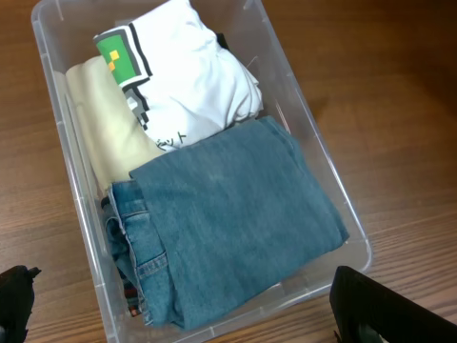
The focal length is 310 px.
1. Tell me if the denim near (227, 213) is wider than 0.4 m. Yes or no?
No.
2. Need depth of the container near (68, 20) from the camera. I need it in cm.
About 37.1 cm.
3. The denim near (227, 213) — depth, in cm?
About 32.3 cm.
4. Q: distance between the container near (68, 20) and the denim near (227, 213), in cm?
About 29.7 cm.
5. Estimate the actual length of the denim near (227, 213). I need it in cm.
About 23.7 cm.
